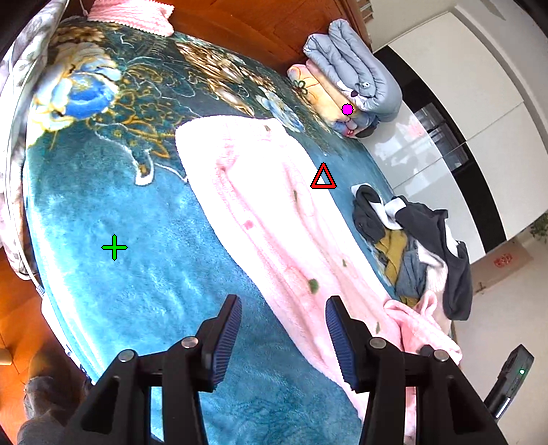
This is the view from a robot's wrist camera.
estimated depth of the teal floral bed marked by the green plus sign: 0.118 m.
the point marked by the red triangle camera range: 0.498 m.
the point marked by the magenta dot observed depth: 0.866 m.
